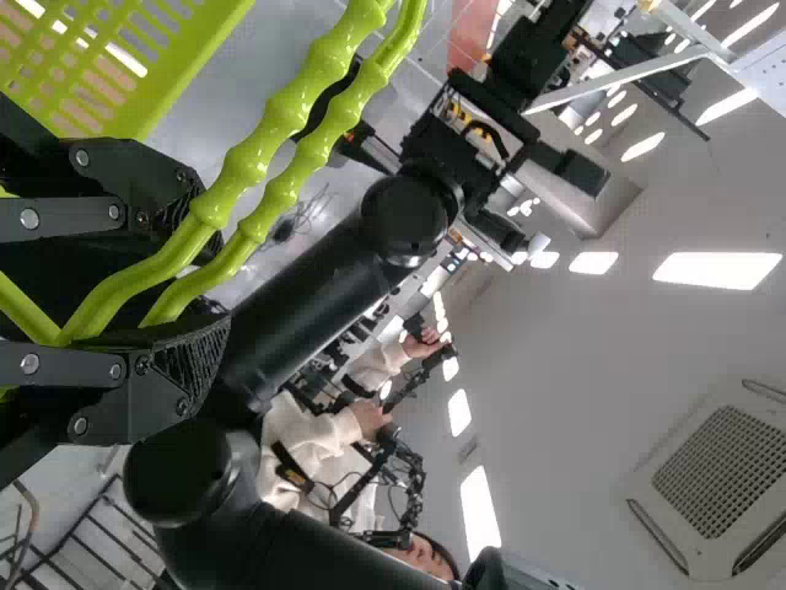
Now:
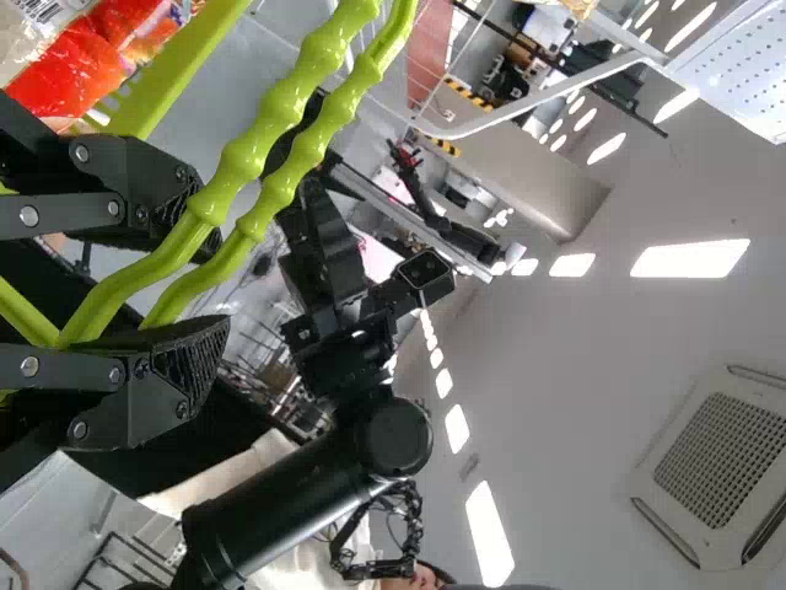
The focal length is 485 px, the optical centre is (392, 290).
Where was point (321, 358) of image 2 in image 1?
moved
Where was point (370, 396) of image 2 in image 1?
moved
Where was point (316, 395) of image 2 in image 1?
moved
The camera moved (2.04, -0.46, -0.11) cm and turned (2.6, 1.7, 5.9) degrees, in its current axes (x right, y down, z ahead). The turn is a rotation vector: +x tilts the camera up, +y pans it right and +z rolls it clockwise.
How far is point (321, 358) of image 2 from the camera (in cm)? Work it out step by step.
Same point in image 1: it moved, so can't triangulate
Estimated depth ≈ 40.4 cm
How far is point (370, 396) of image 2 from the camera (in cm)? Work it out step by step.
Same point in image 1: it moved, so can't triangulate
Estimated depth ≈ 42.0 cm
